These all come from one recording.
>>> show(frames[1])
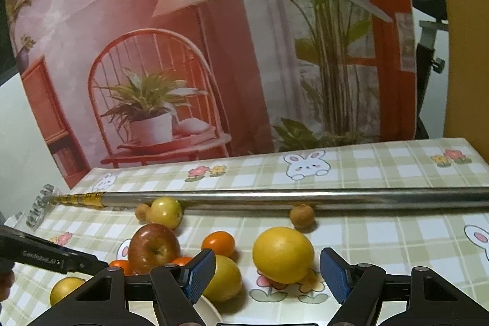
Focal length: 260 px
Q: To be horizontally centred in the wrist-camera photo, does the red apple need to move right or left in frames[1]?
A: right
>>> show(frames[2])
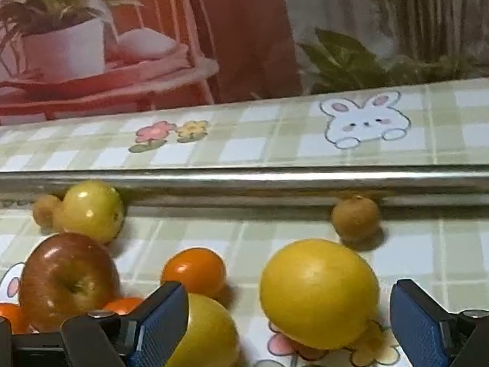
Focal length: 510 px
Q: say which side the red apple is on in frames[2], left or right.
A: left
